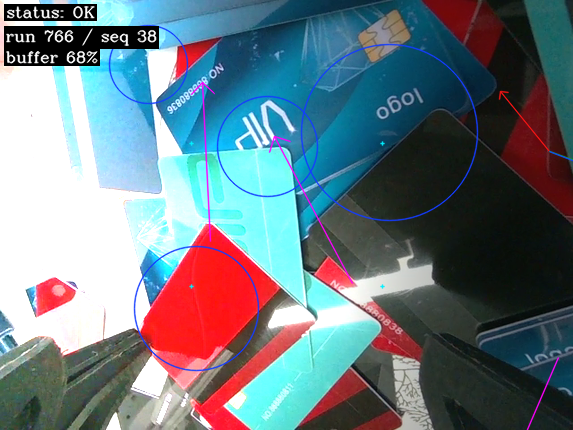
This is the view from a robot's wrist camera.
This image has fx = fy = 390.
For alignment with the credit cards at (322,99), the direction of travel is right.
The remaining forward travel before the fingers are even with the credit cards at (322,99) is 1.7 inches.
